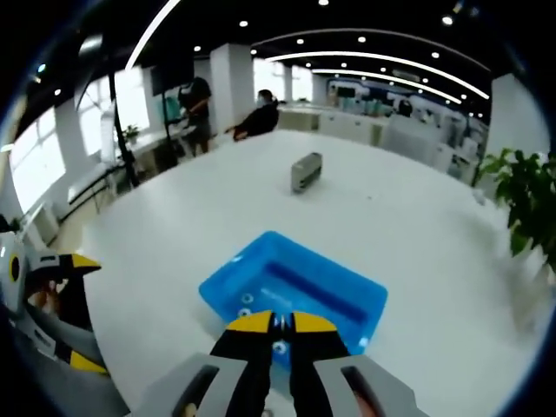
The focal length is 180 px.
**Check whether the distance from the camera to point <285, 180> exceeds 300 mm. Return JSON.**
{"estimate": true}

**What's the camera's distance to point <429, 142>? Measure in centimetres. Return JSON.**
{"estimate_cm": 90.6}

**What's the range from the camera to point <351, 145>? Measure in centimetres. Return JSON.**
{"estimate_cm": 78.0}

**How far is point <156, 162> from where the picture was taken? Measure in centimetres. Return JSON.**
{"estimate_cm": 194.1}

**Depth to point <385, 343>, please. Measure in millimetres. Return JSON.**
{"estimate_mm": 158}

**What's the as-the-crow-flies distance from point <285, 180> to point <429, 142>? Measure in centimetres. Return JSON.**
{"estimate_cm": 122.1}

